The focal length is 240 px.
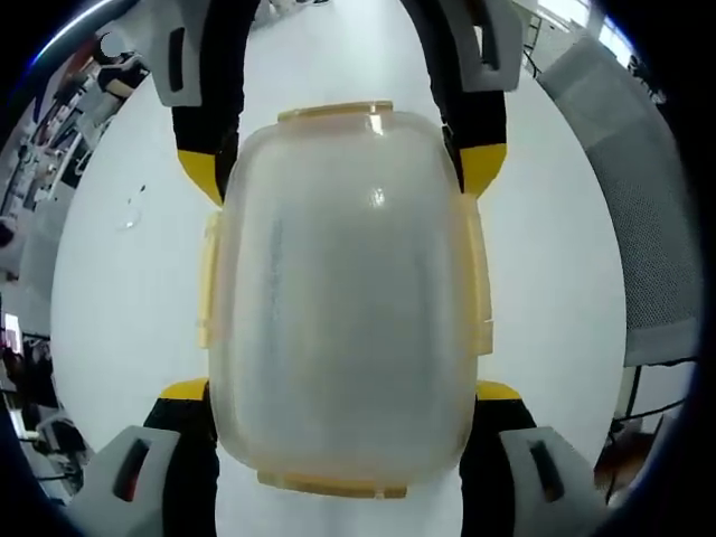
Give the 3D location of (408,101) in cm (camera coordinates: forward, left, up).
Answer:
(18.9, -5.9, 17.0)

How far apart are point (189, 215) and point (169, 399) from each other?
19.0 centimetres

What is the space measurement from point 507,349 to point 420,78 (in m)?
0.284

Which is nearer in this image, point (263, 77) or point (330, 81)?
point (330, 81)

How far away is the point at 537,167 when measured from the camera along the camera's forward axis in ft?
0.516

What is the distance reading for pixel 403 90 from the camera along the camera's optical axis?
0.636 ft

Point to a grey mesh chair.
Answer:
(638, 224)

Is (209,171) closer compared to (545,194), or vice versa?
(209,171)

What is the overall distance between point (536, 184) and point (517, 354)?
5.81 inches

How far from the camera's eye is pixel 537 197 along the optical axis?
151 mm

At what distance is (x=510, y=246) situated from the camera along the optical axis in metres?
0.146

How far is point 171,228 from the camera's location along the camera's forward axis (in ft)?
0.631

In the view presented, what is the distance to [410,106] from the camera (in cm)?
18.6

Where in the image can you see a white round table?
(123,280)

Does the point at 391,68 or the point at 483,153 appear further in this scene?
the point at 391,68

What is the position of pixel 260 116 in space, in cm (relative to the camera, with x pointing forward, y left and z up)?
(20.9, 10.0, 17.1)

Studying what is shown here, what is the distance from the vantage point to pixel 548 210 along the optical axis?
147 millimetres

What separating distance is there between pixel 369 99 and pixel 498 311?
8.85 inches

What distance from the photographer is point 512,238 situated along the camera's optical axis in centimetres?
14.7

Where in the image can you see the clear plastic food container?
(342,297)
